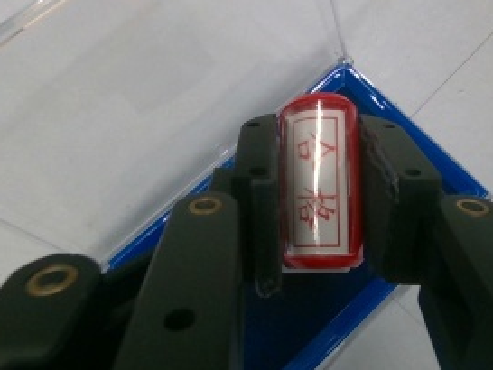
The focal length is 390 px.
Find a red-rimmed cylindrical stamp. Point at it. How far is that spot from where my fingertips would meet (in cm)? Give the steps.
Where the fingertips would meet: at (308, 169), depth ≈ 10.8 cm
Red-rimmed cylindrical stamp: at (320, 226), depth ≈ 10.2 cm
Forward = object depth - fingertip depth = 10.2 - 10.8 = -0.6 cm
Right of the fingertips ≈ 0.3 cm
Down from the fingertips ≈ 1.5 cm
Straight-line distance = sqrt(forward^2 + right^2 + down^2) = sqrt((-0.6)^2 + 0.3^2 + 1.5^2) = 1.6 cm
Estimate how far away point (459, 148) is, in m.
0.177
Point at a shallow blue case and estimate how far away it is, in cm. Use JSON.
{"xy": [300, 322], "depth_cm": 14.8}
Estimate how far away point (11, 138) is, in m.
0.184
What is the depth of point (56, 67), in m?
0.192
